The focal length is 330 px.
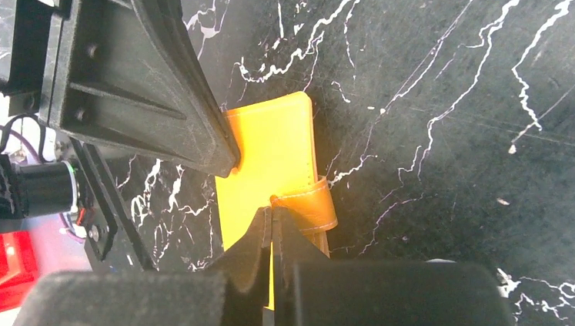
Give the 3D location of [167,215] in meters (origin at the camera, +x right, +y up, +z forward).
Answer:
(-0.099, -0.043, 0.271)

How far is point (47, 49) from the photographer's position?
5.31 inches

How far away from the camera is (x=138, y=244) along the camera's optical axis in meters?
0.32

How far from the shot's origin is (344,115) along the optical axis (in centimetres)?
15.1

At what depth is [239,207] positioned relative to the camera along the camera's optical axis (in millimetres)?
175

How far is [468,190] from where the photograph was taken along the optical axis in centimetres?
11.9

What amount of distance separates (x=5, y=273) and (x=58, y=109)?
2.381ft

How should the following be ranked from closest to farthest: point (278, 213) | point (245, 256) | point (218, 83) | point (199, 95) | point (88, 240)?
point (245, 256)
point (278, 213)
point (199, 95)
point (218, 83)
point (88, 240)

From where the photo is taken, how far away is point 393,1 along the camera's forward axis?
0.13 m

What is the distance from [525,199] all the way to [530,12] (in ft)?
0.19

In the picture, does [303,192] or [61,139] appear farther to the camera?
[61,139]

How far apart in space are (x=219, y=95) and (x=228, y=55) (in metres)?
0.03

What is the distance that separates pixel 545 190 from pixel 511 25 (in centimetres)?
5.3

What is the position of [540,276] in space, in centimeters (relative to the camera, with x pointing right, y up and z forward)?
(8.1, -3.6, 10.7)

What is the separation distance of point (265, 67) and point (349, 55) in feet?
0.17

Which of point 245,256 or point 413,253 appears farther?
point 413,253

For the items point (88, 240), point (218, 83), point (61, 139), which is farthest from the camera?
point (61, 139)

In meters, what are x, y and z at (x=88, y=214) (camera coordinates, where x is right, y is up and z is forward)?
(-0.240, -0.062, 0.393)

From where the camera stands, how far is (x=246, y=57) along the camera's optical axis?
0.622 feet

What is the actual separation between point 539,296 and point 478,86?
0.07m

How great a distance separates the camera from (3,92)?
123 mm

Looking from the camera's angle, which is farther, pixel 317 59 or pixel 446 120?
pixel 317 59

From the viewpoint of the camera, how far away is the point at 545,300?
0.11m
